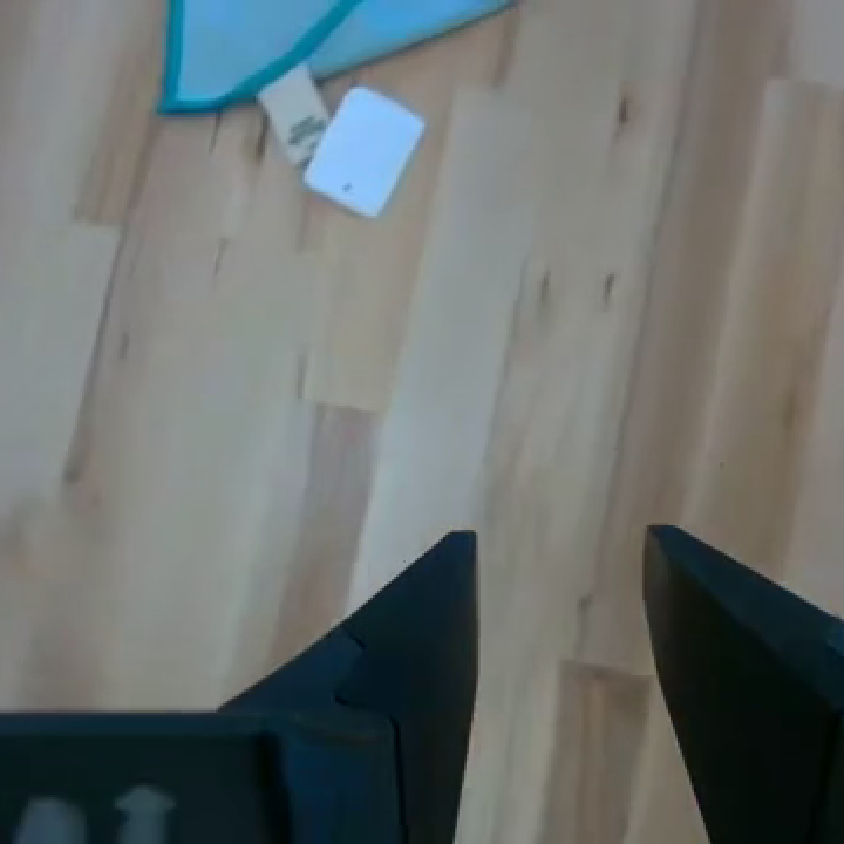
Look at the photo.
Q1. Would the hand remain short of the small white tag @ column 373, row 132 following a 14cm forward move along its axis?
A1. Yes.

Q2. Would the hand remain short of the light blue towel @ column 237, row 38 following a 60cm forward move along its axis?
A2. No.

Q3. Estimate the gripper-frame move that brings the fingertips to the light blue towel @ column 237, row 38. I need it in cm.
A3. Left: 12.1cm; up: 10.4cm; forward: 27.3cm.

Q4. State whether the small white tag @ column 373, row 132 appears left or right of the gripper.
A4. Left.

